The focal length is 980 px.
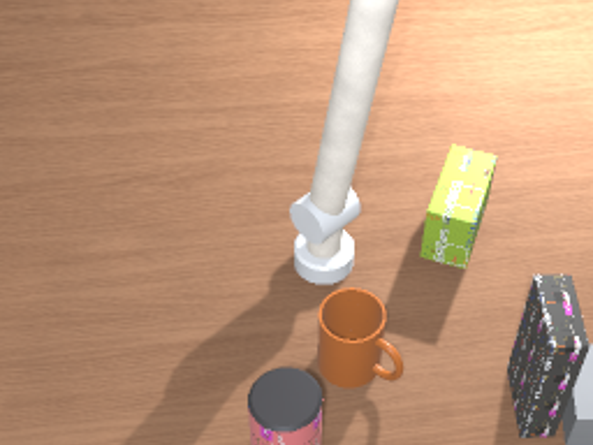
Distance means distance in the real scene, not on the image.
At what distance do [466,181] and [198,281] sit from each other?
352mm

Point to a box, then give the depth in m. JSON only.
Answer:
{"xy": [547, 355], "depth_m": 0.946}

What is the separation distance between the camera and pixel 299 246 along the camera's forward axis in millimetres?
1208

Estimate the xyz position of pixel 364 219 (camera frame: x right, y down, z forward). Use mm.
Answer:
(91, -4, 1284)

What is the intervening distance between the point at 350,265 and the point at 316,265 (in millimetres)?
49

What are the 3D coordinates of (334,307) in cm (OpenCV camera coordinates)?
(4.4, 9.6, 110.8)

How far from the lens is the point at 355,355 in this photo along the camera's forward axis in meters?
1.07

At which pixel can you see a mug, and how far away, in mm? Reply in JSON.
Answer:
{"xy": [353, 323], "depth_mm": 1141}

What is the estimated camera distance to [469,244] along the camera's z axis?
119.1 centimetres

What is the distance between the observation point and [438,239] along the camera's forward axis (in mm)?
1204

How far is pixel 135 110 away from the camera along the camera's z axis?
1419 millimetres

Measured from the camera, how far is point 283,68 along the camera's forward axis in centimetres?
148.2

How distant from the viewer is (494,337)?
1159 millimetres

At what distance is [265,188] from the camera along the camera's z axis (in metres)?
1.32
